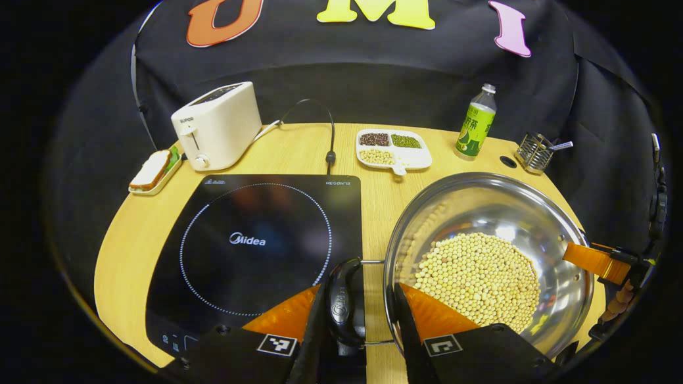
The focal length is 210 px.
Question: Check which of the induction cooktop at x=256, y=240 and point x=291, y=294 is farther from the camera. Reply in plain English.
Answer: For the induction cooktop at x=256, y=240 versus point x=291, y=294, the deeper object is the induction cooktop at x=256, y=240.

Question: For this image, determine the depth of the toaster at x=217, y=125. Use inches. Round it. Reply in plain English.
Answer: The camera is separated from the toaster at x=217, y=125 by 12 inches.

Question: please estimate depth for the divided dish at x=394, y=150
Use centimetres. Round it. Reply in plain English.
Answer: In camera coordinates, the divided dish at x=394, y=150 has a depth of 38 centimetres.

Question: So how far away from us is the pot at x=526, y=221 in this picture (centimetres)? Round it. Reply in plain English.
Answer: The distance between the lens and the pot at x=526, y=221 is 18 centimetres.

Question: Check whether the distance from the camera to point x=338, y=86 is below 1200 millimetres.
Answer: Yes.

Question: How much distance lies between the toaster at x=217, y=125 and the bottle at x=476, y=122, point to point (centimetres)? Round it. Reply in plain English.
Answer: A straight line from the toaster at x=217, y=125 to the bottle at x=476, y=122 would be 47 centimetres long.

